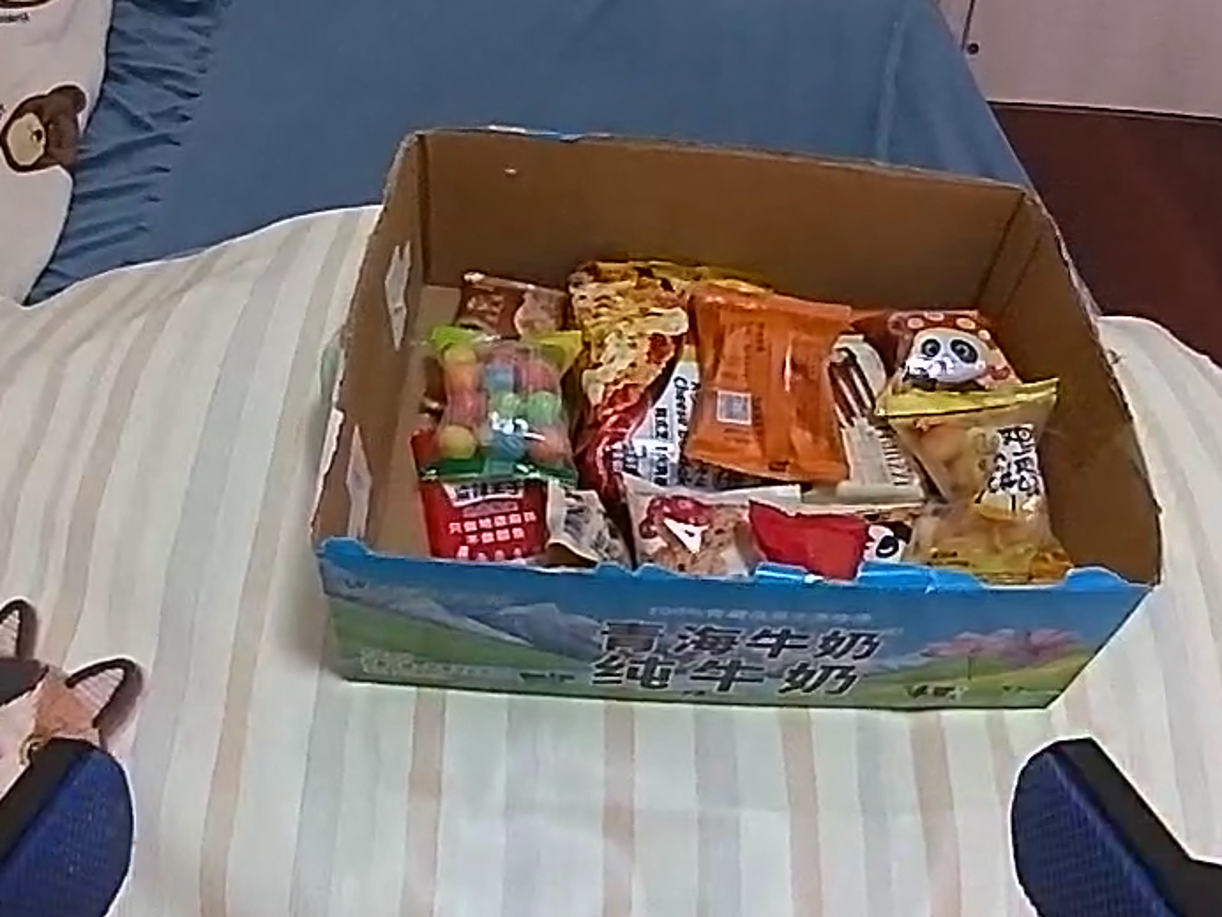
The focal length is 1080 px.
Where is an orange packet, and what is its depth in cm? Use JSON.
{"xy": [763, 389], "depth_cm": 52.3}
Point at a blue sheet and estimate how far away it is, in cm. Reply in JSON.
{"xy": [560, 41], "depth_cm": 137.0}
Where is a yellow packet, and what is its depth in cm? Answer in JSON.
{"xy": [995, 477], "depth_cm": 47.1}
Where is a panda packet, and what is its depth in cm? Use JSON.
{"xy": [950, 354], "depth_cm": 54.0}
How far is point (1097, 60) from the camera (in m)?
2.318
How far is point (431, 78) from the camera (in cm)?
133.3
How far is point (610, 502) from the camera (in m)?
0.519
